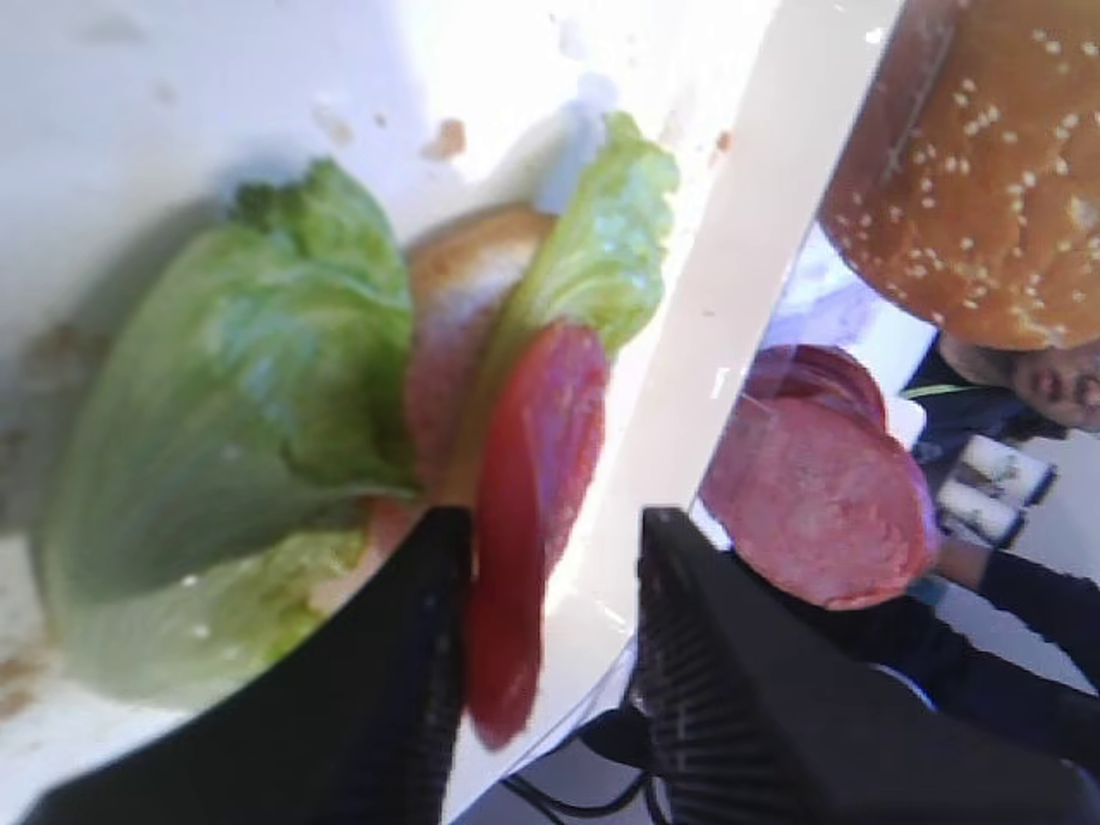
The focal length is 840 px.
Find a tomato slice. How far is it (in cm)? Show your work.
Pixel: (530, 518)
Opposite edges: (470, 712), (573, 326)
Span in the image = sqrt((573 - 470)^2 + (712 - 326)^2) = 400 px
Actual span ≈ 5.7 cm
Distance = focal length * actual span / span in the image = 840 * 5.7 / 400 = 12.0 cm
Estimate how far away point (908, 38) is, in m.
0.195
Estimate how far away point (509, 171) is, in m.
0.140
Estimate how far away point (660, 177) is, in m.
0.145
